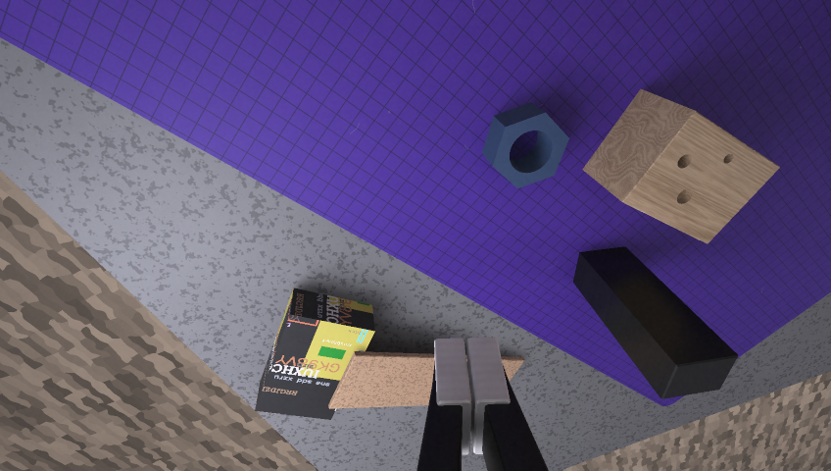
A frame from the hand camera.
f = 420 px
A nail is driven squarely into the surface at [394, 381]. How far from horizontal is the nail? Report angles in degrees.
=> 80
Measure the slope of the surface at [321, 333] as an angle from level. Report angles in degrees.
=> 0
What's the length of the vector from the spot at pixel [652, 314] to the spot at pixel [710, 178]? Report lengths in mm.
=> 82
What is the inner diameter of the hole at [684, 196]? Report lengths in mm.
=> 9
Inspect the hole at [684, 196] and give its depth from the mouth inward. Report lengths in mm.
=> 5
